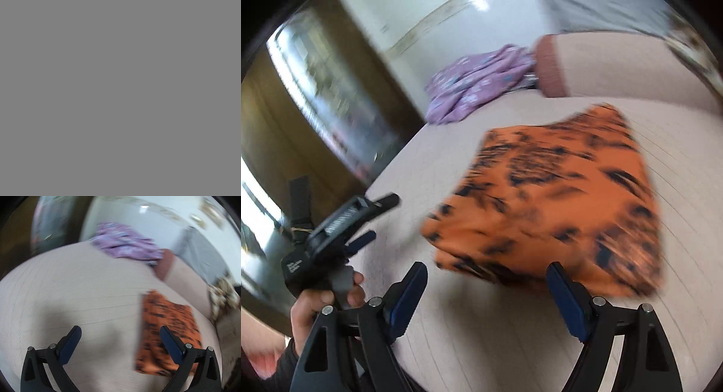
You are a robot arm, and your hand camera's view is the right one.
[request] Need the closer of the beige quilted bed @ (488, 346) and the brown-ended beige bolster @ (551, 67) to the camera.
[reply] the beige quilted bed
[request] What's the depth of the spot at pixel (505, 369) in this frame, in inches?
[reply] around 5.1 inches
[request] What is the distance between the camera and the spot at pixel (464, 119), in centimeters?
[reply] around 53.8 centimeters
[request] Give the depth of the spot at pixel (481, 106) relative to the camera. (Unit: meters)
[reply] around 0.530 meters
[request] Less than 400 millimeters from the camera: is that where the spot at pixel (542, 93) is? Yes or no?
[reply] no
